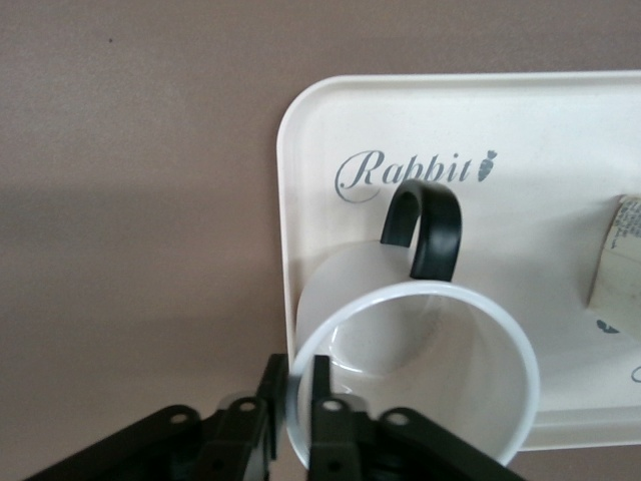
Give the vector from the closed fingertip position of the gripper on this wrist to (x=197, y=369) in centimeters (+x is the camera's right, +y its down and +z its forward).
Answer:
(-6.5, 1.2, 6.7)

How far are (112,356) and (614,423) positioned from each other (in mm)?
318

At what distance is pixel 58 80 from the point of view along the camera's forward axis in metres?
0.191

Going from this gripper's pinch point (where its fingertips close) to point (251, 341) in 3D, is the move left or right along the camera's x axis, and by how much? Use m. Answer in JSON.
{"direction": "left", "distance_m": 0.032}

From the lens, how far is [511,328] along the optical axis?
0.144m

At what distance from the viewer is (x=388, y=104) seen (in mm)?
197

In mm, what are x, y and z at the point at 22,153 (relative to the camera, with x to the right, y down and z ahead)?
(-155, -47, 198)

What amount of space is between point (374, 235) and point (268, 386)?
0.106 metres

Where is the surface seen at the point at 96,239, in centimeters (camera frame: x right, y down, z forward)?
(-12.4, -0.3, 21.0)

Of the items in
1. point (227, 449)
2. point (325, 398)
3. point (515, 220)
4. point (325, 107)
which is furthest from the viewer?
point (515, 220)

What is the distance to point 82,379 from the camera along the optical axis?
0.752 ft

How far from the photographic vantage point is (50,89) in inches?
7.55

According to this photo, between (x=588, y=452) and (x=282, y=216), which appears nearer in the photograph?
(x=282, y=216)

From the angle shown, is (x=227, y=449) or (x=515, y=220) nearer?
(x=227, y=449)

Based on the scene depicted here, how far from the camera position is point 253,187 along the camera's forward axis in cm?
20.8

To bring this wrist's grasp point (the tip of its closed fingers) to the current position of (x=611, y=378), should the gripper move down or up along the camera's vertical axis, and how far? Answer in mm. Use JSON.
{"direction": "down", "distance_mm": 23}

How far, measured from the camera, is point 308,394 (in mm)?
143

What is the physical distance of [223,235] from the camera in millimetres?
213

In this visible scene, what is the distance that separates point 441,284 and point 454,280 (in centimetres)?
9.1

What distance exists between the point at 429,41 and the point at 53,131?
0.644 ft

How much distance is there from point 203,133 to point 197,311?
0.099m

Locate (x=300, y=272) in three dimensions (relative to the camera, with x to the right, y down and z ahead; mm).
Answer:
(-13, 15, 216)

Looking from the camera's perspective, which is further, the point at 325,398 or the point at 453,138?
the point at 453,138

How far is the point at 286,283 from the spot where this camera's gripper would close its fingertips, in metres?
0.062

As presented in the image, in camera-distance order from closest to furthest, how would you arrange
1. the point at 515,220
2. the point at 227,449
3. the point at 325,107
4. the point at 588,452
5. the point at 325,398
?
the point at 227,449
the point at 325,398
the point at 325,107
the point at 515,220
the point at 588,452

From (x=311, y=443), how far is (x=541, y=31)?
8.59 inches

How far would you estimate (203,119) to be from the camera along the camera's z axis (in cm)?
19.8
